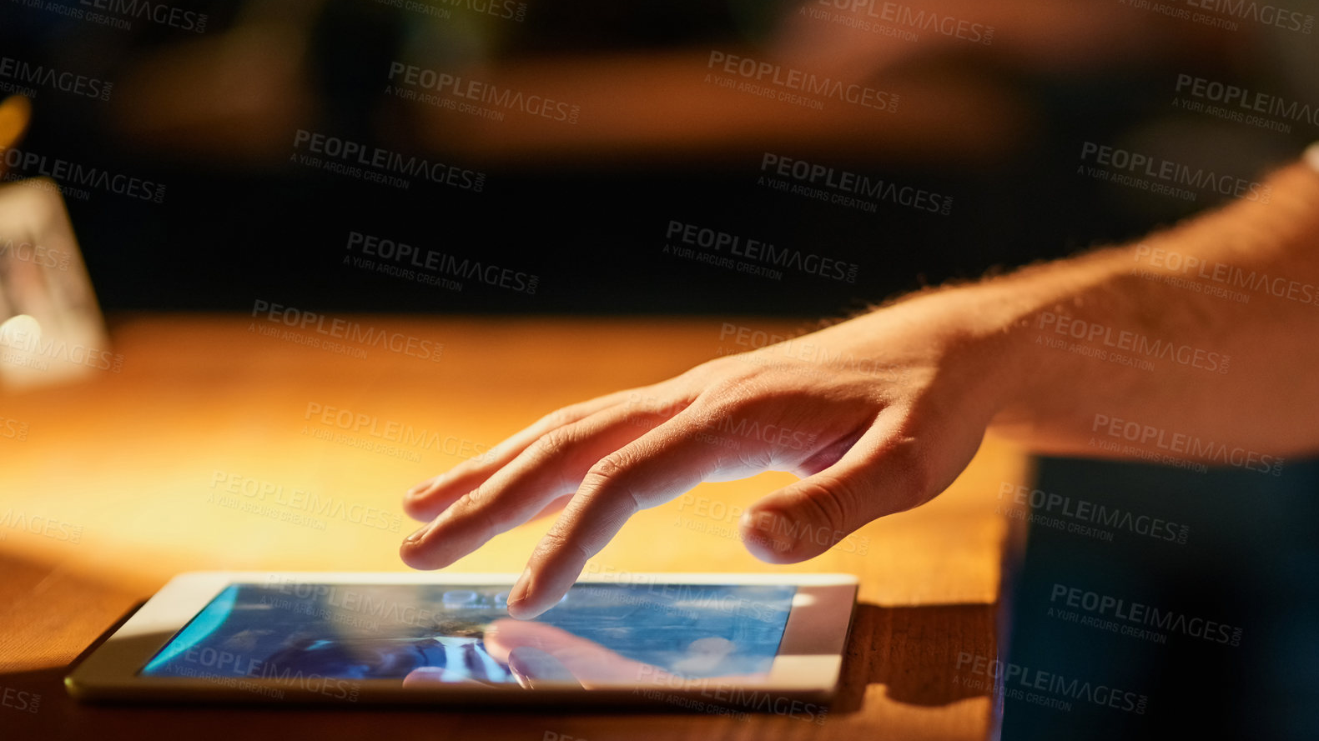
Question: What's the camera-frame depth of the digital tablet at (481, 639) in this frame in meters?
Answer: Roughly 0.405 m from the viewpoint.

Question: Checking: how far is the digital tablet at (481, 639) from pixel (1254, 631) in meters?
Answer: Just about 0.369 m.

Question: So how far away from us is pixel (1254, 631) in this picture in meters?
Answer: Roughly 0.605 m from the viewpoint.

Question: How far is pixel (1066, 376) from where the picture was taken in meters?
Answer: Around 0.525 m.

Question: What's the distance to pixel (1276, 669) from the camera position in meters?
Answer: Pixel (1276, 669) sits about 0.602 m away.

